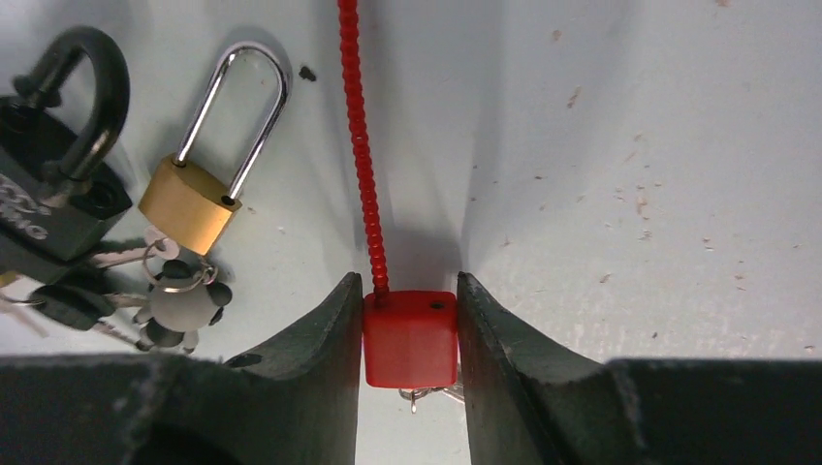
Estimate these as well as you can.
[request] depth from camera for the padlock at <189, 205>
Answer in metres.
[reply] 0.15 metres
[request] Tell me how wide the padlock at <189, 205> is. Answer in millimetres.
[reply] 25 millimetres
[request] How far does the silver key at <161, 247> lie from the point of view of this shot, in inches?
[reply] 7 inches
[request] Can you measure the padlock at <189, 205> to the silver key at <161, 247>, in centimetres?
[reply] 3 centimetres
